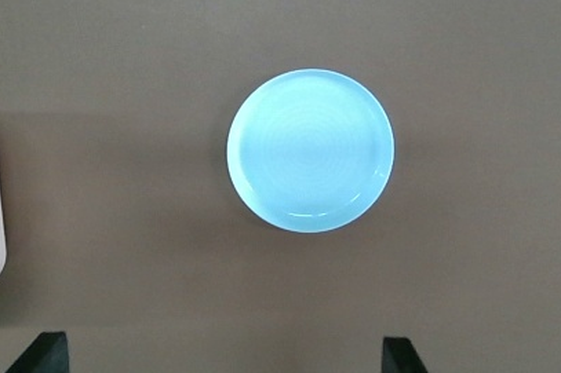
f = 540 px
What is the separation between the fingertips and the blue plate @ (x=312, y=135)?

I estimate 17.5in.

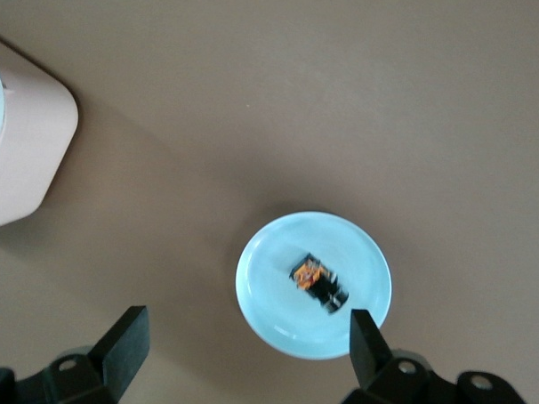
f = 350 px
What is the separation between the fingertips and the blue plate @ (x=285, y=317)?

I estimate 11.2in.

